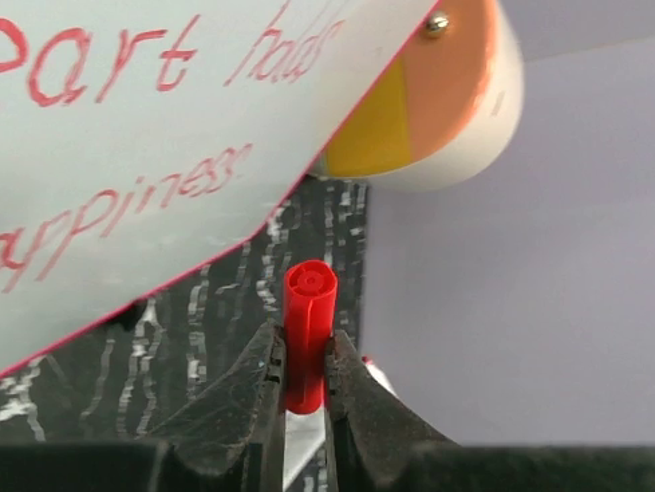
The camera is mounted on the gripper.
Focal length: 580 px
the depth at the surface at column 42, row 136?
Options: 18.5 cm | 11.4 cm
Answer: 18.5 cm
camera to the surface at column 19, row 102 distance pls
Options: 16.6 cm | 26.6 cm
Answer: 16.6 cm
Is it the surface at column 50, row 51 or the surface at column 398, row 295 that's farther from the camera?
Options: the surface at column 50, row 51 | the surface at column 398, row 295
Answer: the surface at column 398, row 295
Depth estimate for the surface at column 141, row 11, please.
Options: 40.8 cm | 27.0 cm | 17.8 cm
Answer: 17.8 cm
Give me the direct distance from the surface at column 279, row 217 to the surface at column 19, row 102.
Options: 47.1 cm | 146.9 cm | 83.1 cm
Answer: 47.1 cm
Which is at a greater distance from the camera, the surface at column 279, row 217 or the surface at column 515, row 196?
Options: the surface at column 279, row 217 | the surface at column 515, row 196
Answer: the surface at column 515, row 196
